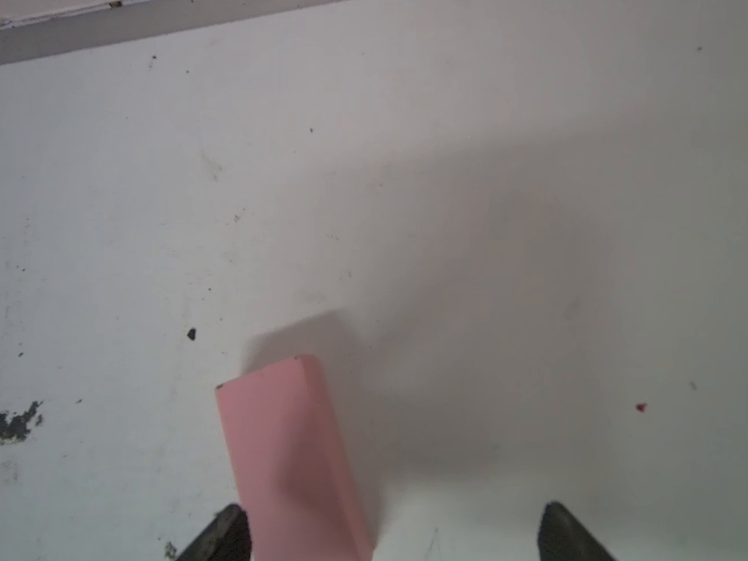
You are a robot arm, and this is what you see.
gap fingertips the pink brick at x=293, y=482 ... 0.033 m
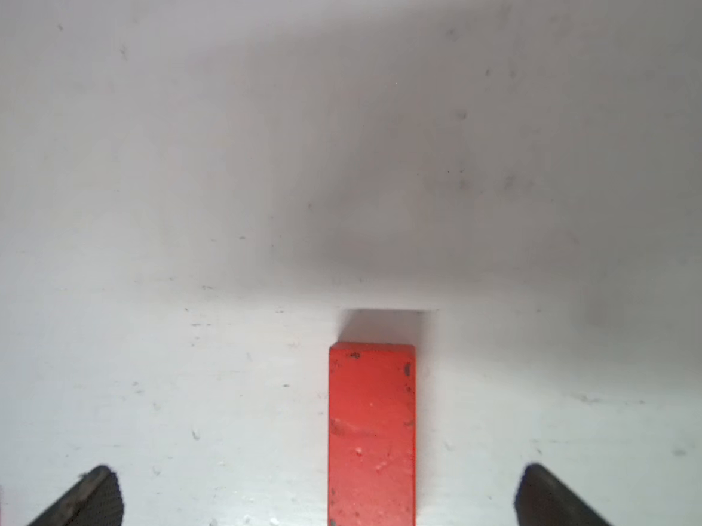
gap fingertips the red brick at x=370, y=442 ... 0.044 m
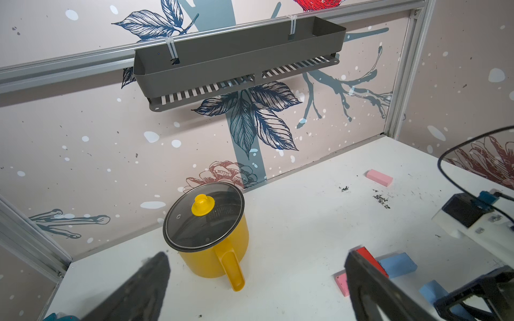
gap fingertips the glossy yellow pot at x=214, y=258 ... 0.287 m
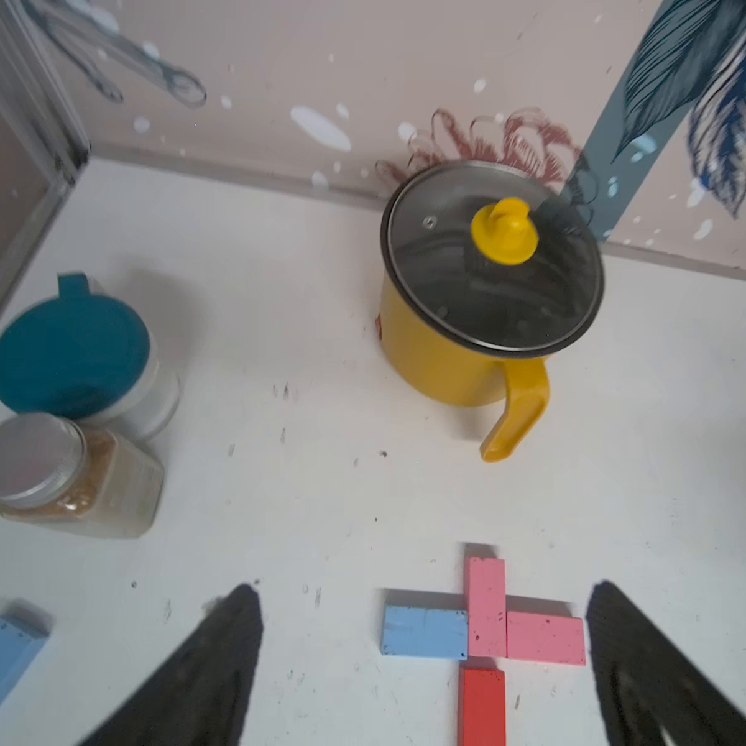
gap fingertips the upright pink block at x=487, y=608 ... 0.246 m
